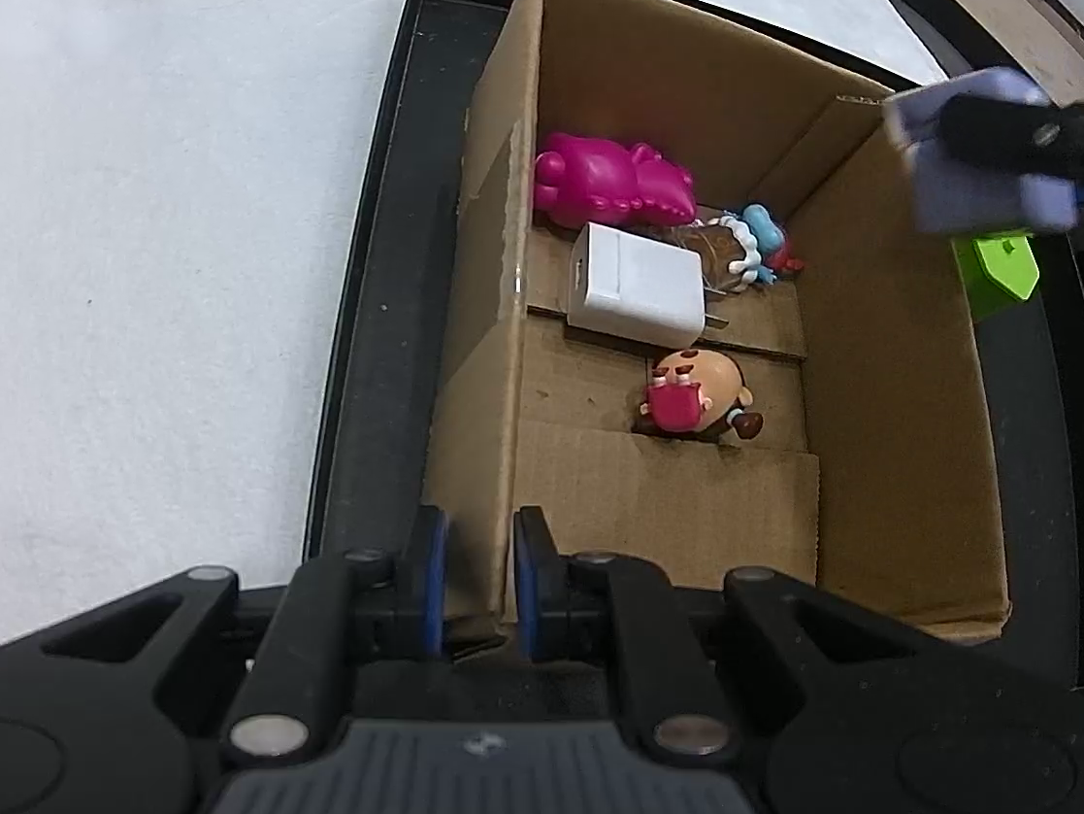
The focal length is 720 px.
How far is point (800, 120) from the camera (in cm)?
25.2
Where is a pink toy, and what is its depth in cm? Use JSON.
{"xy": [607, 181], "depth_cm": 25.5}
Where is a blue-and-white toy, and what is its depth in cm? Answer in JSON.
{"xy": [762, 239], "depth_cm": 27.3}
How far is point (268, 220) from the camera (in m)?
0.268
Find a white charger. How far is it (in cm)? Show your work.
Pixel: (636, 292)
Endpoints: (570, 271), (704, 303)
Span in the image = √((704 − 570)² + (303 − 271)²) = 138 px
Actual span ≈ 4.9 cm
Distance = focal length × actual span / span in the image = 720 × 4.9 / 138 = 25.6 cm
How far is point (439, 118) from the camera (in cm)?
30.2
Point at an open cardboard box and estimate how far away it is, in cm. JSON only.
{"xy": [907, 404], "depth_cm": 21.5}
